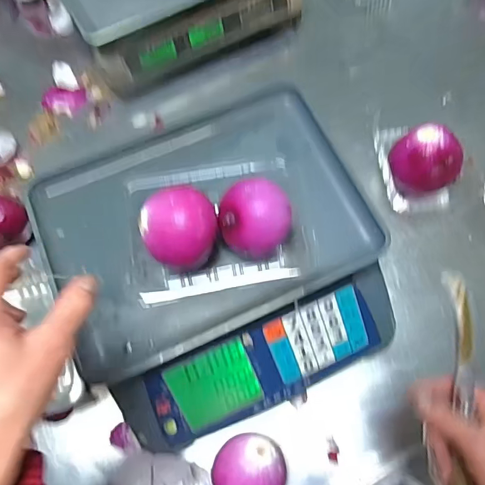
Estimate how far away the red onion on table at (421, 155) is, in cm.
55.9
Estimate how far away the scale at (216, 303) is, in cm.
47.2
